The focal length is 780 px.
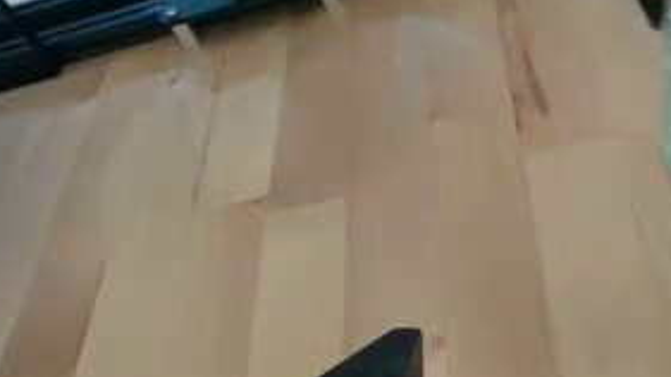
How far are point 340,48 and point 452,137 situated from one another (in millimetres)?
128

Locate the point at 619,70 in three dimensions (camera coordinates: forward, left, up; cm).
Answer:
(40.5, -15.4, 6.5)

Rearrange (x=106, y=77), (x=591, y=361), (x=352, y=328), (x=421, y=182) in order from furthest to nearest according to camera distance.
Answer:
(x=106, y=77) → (x=421, y=182) → (x=352, y=328) → (x=591, y=361)

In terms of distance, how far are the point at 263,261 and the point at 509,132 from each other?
0.474 feet

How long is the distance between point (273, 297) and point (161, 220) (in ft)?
0.34

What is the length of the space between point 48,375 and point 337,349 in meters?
0.16

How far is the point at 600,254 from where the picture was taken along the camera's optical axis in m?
0.33

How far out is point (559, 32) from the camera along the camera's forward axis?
0.45 meters

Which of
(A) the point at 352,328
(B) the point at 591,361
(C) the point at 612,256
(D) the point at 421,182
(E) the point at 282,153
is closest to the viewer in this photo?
(B) the point at 591,361

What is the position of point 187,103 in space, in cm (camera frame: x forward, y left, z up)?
(53.6, 9.1, 5.4)

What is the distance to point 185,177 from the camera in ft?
1.59

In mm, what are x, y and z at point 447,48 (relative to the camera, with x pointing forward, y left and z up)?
(475, -70, 85)

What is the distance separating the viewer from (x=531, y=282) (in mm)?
336

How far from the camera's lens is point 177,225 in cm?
45.6

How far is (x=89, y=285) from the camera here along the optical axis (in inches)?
17.79

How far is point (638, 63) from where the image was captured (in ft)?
1.32

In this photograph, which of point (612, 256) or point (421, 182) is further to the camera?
point (421, 182)

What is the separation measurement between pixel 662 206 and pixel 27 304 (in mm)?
342

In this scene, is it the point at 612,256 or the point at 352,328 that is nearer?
the point at 612,256

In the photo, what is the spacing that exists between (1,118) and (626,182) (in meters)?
0.45

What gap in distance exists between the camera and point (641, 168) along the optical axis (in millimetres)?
354

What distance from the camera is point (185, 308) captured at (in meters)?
0.41
